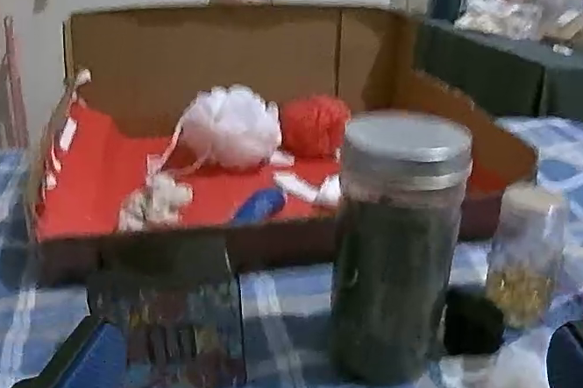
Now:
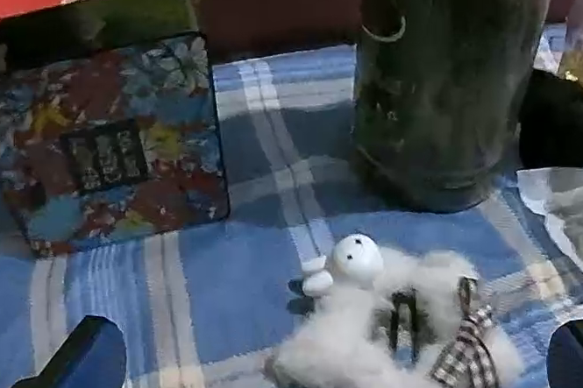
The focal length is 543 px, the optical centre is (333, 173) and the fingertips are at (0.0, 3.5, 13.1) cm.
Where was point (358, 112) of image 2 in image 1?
[331, 320]
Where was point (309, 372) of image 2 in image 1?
out of view
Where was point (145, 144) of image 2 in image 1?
[197, 338]
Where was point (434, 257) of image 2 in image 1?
out of view
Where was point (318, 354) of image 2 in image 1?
out of view
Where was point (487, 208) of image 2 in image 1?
[418, 383]
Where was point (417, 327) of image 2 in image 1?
out of view
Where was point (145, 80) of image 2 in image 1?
[200, 303]
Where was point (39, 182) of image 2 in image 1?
[129, 356]
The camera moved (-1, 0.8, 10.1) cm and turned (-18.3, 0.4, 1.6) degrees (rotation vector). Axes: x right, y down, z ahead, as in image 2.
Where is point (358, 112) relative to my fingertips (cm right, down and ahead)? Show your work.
Same point in image 1: (331, 320)
Lens distortion: too large to triangulate
Estimated depth ≈ 18.3 cm
Right of the camera = (x - centre x) · depth / focal length = (358 - 333) · 18.3 / 543 = 0.8 cm
Down from the camera = (y - centre y) · depth / focal length = (112 - 173) · 18.3 / 543 = -2.1 cm
Offset = (right, down, depth) - fingertips = (0.8, -2.1, 18.3) - (0.0, 3.5, 13.1) = (0.8, -5.6, 5.2) cm
Between the fingers? no
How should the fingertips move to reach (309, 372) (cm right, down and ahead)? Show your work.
Same point in image 1: out of view, so can't triangulate
Estimated depth ≈ 12.7 cm
Right of the camera ≈ -0.6 cm
Down from the camera ≈ 4.9 cm
Offset = (right, down, depth) - fingertips = (-0.6, 4.9, 12.7) - (0.0, 3.5, 13.1) = (-0.6, 1.4, -0.4) cm
Between the fingers? maybe
